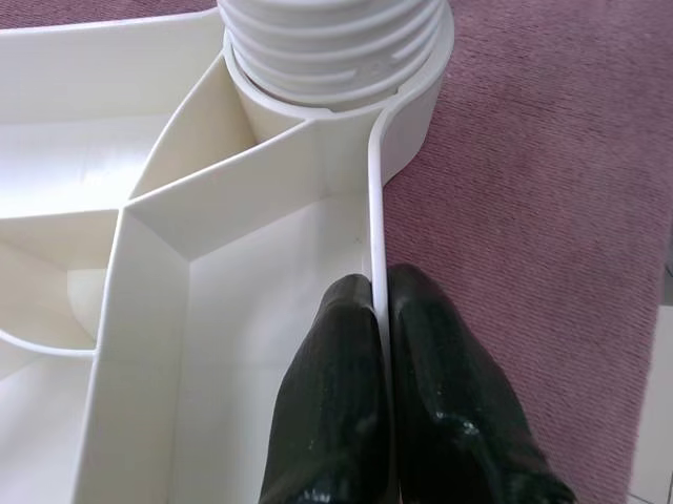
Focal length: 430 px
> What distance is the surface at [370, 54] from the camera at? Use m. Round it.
approx. 0.10 metres
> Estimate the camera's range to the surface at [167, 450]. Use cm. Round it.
approx. 13 centimetres
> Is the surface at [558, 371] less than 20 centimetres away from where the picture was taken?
yes
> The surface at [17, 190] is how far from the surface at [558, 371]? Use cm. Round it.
approx. 23 centimetres
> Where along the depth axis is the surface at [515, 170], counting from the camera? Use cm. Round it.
approx. 15 centimetres
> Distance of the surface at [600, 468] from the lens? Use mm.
approx. 116 millimetres
